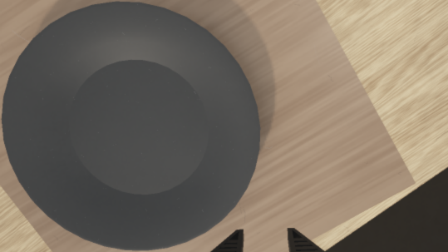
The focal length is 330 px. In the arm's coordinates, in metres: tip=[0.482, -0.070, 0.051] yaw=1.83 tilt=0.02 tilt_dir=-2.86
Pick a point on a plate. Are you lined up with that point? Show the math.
Plate: at (130, 126)
Going straight down, the gripper lands at: (263, 154)
Gap right in the image ~ -0.116 m
Gap up in the image ~ 0.031 m
Image right, in the arm's axes = (cos(yaw), sin(yaw)) = (cos(1.83), sin(1.83)) = (-0.256, 0.967)
Image up, in the arm's axes = (-sin(yaw), cos(yaw)) = (-0.967, -0.256)
Move = gap right * image right + gap up * image up = -0.116 * (-0.256, 0.967) + 0.031 * (-0.967, -0.256) = (0.000, -0.120) m
Target = tip + move = (0.482, -0.070) + (0.000, -0.120) = (0.482, -0.190) m
Distance to move = sqrt(0.000**2 + (-0.120)**2) = 0.120 m
Lined up (within 0.02 m)? 0.120 >= 0.02, so no
